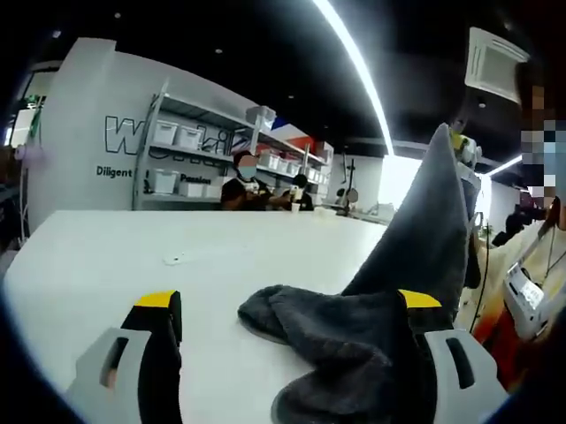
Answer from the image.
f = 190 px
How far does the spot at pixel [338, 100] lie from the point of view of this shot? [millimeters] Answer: 3145 millimeters
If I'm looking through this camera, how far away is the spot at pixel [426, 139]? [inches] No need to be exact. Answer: 143 inches
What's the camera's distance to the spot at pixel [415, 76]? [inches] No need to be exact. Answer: 69 inches
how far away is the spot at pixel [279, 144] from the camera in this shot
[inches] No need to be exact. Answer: 136 inches
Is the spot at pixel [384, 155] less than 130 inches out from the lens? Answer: No
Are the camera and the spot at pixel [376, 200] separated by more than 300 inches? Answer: No
